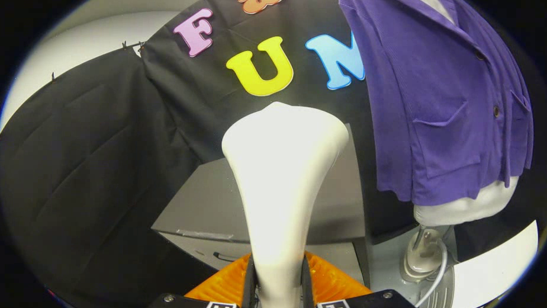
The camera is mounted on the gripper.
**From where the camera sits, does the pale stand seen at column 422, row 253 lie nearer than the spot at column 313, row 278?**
No

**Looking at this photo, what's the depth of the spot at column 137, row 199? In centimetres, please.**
83.2cm

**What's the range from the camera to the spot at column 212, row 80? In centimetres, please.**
92.7cm

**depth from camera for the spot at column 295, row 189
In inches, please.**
4.7in

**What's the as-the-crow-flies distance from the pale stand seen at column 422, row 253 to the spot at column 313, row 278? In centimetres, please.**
102.4cm

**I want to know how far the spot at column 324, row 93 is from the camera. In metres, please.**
0.828m

